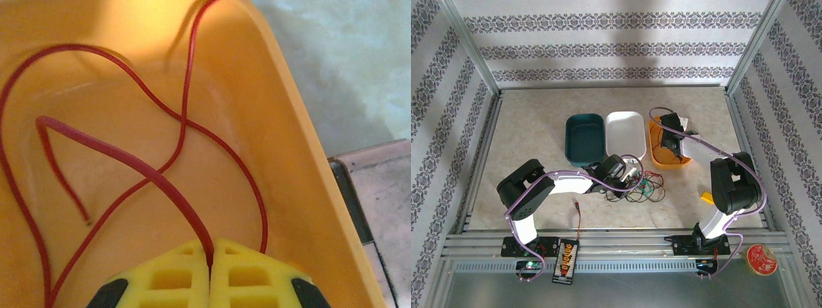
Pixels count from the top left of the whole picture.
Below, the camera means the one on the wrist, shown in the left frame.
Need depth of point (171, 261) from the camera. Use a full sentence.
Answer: The camera is separated from point (171, 261) by 7.3 centimeters.
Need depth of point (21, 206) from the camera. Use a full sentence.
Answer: The camera is separated from point (21, 206) by 14.3 centimeters.
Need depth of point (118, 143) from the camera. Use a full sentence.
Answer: The camera is separated from point (118, 143) by 16.0 centimeters.
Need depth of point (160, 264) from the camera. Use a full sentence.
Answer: The camera is separated from point (160, 264) by 7.1 centimeters.
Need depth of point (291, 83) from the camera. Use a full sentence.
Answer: The camera is separated from point (291, 83) by 10.9 centimeters.
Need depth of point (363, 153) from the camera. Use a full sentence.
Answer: The camera is separated from point (363, 153) by 12.1 centimeters.
